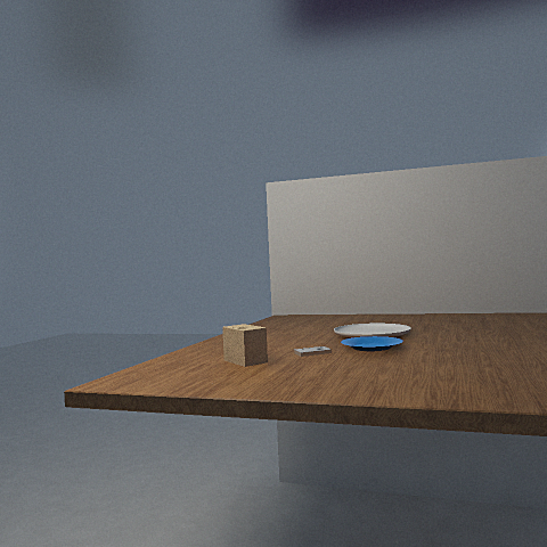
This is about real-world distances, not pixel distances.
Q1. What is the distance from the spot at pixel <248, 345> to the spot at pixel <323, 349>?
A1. About 7in

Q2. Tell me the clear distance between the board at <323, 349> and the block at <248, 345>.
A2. About 3in

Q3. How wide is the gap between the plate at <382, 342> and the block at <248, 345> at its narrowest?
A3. About 8in

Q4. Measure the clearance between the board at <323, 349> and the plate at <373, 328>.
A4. About 5in

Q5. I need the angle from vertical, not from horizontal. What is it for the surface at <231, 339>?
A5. About 0°

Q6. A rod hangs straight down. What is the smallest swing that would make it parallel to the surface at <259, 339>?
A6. About 0°

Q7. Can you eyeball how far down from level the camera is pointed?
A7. About 2°

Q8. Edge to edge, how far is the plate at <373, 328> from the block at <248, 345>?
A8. About 11in

